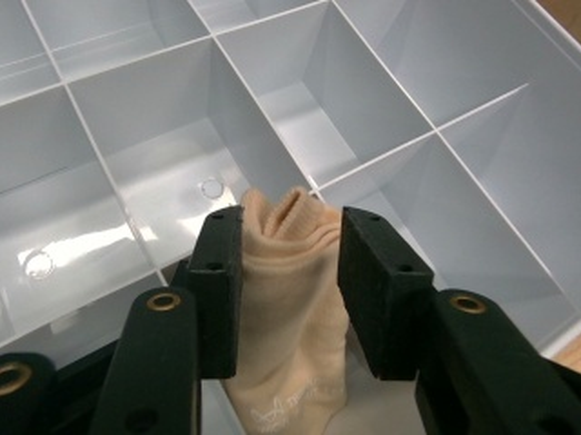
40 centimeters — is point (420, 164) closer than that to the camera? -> Yes
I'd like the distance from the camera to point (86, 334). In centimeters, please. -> 14.1 centimeters
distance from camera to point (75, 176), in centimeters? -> 18.0 centimeters
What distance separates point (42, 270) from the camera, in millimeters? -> 162 millimeters
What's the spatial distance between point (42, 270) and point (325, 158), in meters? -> 0.148 meters
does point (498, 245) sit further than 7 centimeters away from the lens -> Yes
